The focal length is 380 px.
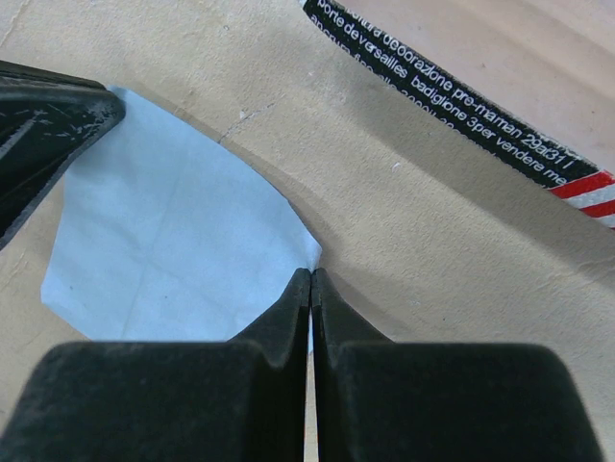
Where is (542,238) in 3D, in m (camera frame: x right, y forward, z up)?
(0.082, 0.134, -0.001)

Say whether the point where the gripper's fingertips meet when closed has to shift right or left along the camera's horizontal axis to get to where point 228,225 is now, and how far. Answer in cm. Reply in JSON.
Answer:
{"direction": "left", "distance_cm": 3.6}

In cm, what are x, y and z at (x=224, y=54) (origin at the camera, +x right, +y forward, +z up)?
(-3.5, 14.6, 7.1)

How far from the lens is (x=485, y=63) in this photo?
0.407 ft

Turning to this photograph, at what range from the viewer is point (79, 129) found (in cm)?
14.1

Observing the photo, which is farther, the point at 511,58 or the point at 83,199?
the point at 83,199

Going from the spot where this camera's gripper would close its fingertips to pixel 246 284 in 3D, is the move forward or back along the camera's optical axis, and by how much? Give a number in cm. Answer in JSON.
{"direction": "forward", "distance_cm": 2.1}

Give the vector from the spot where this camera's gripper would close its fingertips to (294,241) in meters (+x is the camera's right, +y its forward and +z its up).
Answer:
(-0.007, 0.008, 0.014)

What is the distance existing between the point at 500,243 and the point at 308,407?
0.10m

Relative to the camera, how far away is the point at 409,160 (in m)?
0.14

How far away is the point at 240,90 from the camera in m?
0.15

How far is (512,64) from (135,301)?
0.627 feet

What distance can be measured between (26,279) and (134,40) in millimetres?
145

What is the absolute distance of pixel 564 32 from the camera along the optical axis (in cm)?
11.7

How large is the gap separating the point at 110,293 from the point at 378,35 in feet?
0.58

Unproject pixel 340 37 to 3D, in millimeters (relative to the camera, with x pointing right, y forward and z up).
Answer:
(6, 88, 46)

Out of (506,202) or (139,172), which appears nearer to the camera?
(506,202)

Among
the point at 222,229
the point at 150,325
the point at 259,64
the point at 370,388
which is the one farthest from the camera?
the point at 150,325

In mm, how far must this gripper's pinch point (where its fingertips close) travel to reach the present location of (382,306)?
34

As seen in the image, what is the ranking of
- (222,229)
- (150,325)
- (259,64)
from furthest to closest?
(150,325) > (222,229) > (259,64)

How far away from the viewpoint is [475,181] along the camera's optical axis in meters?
0.14

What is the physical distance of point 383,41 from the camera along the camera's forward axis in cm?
8.3

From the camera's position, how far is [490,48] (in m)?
0.12

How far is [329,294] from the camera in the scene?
0.11 m

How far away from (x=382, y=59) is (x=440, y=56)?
0.05 meters

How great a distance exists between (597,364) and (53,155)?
0.716ft

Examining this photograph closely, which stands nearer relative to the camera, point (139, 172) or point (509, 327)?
point (509, 327)
